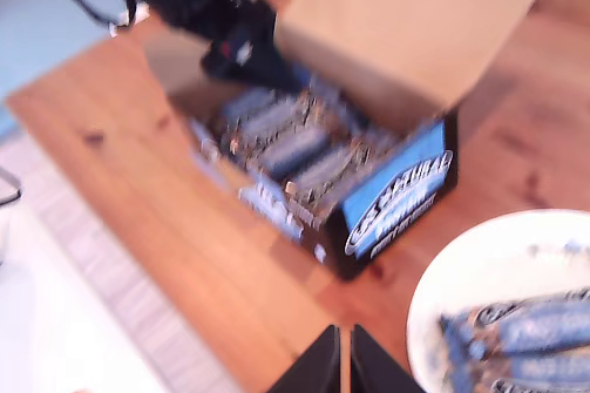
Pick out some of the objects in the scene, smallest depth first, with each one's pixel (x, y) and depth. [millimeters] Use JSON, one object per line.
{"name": "blue snack bar", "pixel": [284, 157], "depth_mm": 485}
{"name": "blue snack bar", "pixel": [343, 161], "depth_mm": 488}

